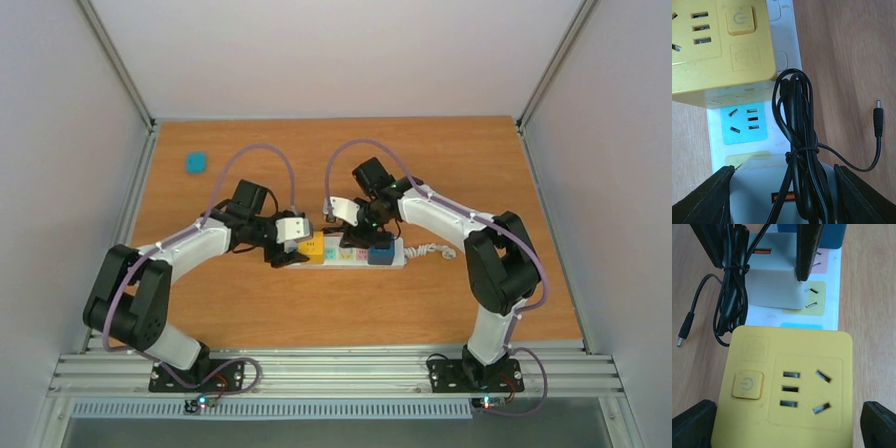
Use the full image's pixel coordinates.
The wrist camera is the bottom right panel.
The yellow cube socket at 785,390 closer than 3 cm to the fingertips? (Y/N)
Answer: Y
